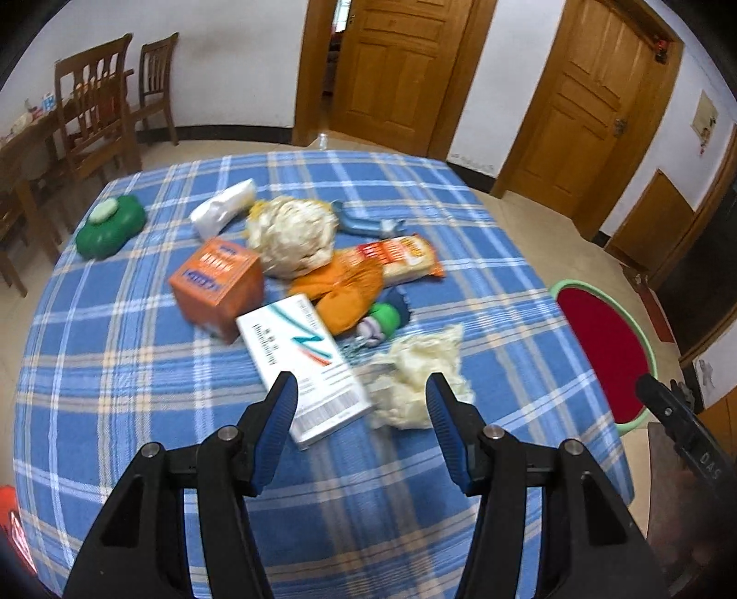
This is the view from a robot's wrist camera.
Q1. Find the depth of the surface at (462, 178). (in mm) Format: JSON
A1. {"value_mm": 1594}

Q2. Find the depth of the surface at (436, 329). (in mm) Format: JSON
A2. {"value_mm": 212}

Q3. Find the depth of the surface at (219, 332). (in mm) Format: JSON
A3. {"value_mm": 165}

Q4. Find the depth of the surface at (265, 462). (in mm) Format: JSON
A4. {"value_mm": 72}

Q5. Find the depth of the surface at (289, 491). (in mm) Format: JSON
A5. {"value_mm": 128}

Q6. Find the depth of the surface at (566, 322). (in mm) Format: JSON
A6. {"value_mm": 242}

